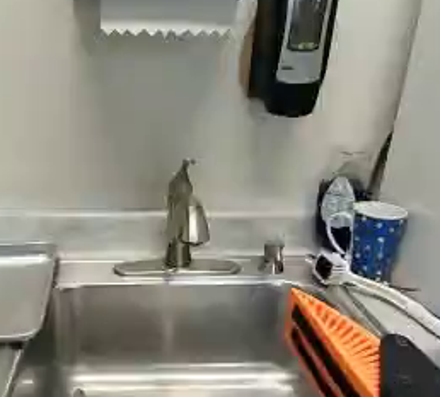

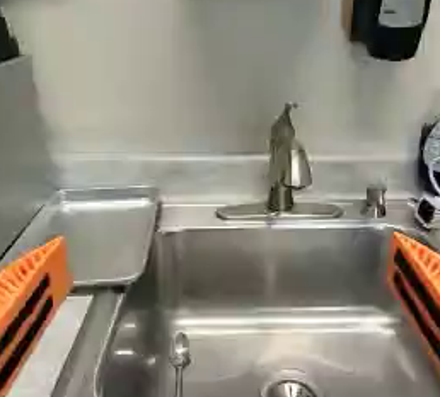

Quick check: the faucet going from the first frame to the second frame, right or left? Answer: right
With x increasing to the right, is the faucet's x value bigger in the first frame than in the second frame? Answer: no
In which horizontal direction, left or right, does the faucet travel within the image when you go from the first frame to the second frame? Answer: right
